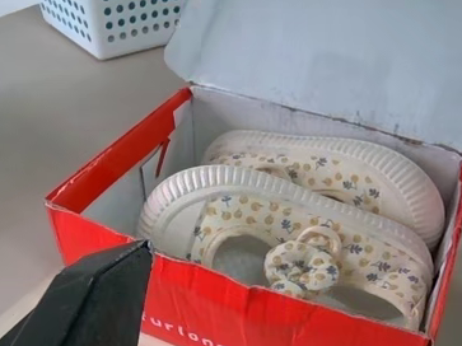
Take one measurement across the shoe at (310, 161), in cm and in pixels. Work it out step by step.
Actual size ~ 14.7 cm
Endpoints: (231, 131), (444, 211)
Size in pixels = sqrt((444 - 231)**2 + (211 - 131)**2) = 228 px
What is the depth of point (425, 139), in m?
0.297
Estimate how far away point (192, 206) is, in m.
0.269
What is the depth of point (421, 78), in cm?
30.0
